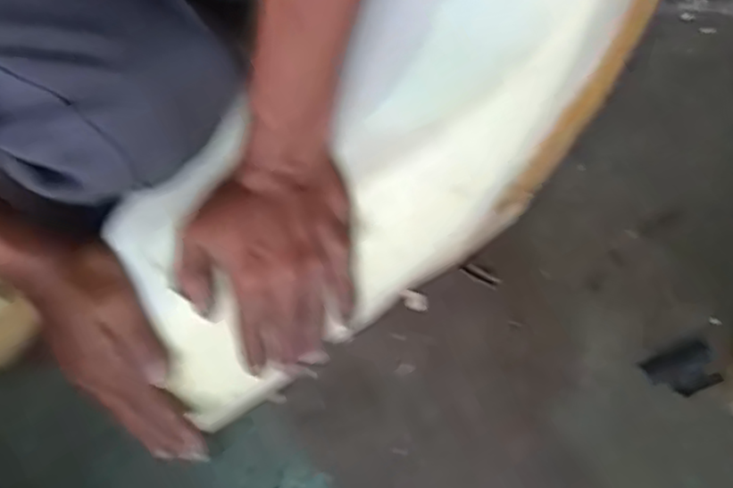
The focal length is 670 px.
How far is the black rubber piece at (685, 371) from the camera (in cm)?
51.0
